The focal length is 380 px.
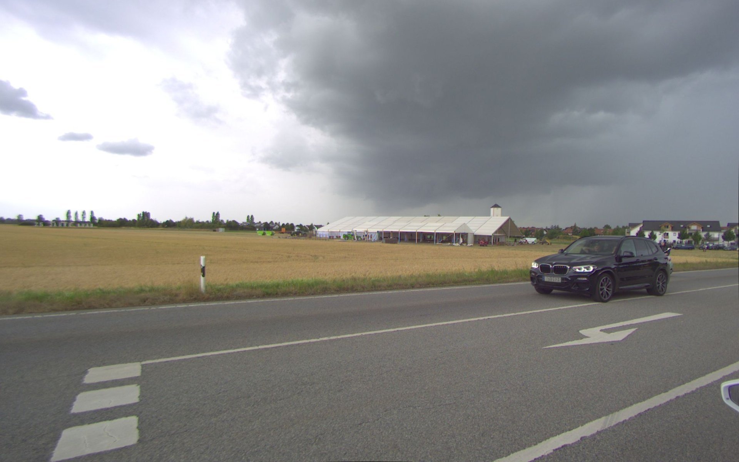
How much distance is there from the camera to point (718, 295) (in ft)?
33.8

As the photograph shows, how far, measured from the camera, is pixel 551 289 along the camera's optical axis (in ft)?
36.5

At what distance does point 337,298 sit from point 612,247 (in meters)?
9.17

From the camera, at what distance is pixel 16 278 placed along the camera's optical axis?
11.8 meters

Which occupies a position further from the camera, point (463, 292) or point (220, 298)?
point (463, 292)

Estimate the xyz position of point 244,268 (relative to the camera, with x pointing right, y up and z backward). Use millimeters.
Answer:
(-5420, -1403, -16098)

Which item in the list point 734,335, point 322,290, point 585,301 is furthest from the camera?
point 322,290

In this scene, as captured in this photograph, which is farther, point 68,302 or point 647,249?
point 647,249

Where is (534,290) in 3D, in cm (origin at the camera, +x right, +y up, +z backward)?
(464, -155, -1085)

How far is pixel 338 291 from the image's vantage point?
10078mm

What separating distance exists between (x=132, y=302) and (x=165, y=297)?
0.65 meters

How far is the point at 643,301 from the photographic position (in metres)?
9.13

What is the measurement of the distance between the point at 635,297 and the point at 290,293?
8770 millimetres

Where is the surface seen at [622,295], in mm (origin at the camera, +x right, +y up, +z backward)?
(6670, -1581, -10099)

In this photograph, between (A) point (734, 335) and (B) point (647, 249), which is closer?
(A) point (734, 335)

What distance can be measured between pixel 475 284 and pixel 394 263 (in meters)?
7.85

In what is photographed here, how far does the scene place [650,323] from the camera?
6.73 metres

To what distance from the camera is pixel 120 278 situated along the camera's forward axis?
40.2ft

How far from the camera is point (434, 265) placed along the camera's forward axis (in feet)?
62.3

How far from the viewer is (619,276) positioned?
32.9 feet

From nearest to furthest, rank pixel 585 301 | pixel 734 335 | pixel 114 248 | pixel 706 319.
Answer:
1. pixel 734 335
2. pixel 706 319
3. pixel 585 301
4. pixel 114 248

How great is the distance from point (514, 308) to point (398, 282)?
426 centimetres

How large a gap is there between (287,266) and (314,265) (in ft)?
3.92
